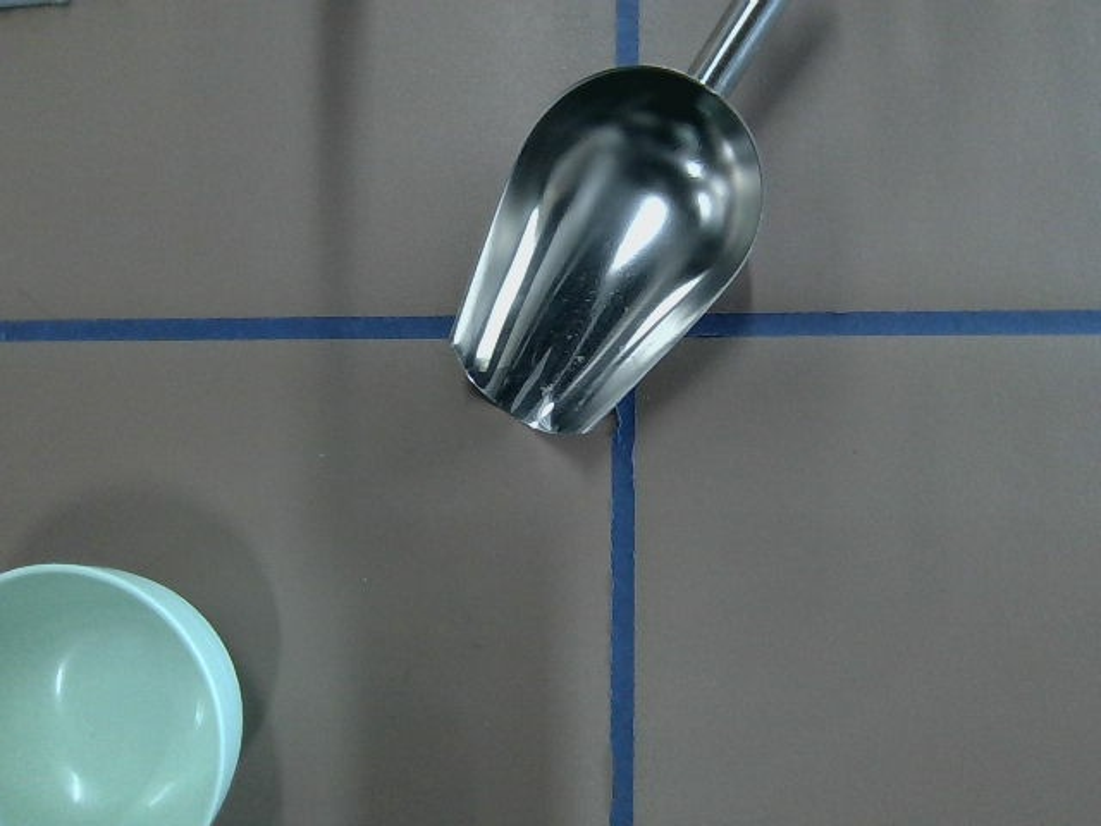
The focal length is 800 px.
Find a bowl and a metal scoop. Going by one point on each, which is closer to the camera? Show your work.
Bowl: pixel (121, 692), depth ≈ 36.0 cm
Metal scoop: pixel (628, 215), depth ≈ 32.1 cm
Depths: 32.1 < 36.0
Answer: metal scoop
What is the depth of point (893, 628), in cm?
32.9
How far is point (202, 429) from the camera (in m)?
0.361
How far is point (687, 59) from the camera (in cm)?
34.4
